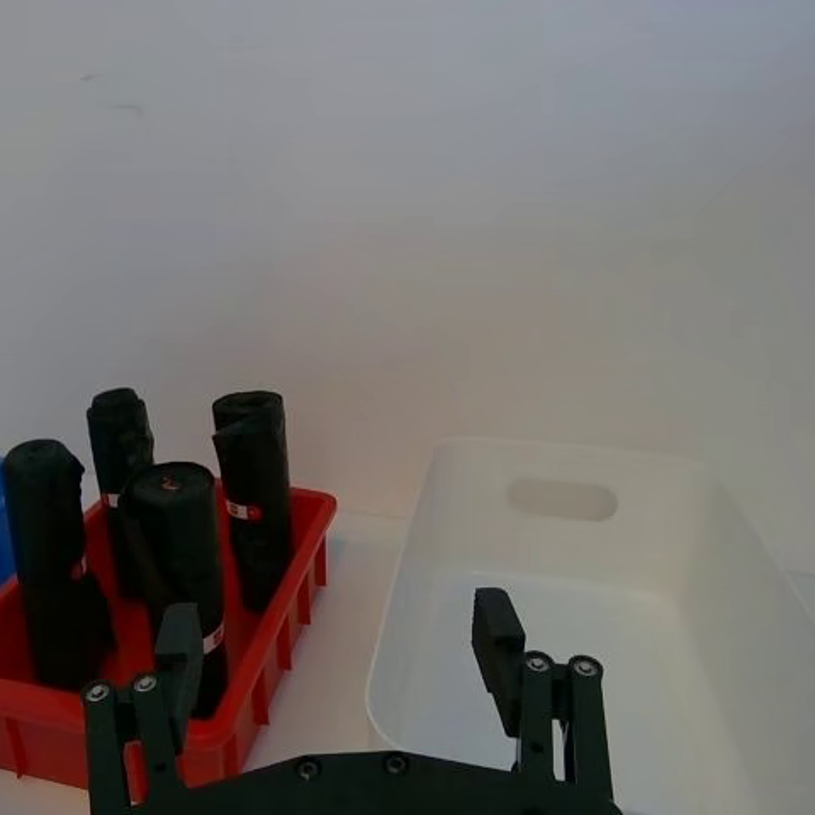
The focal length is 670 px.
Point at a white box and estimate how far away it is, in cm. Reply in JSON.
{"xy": [627, 559], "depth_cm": 49.1}
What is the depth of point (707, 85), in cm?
42.9
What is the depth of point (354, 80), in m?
0.49
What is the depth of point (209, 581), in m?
0.35
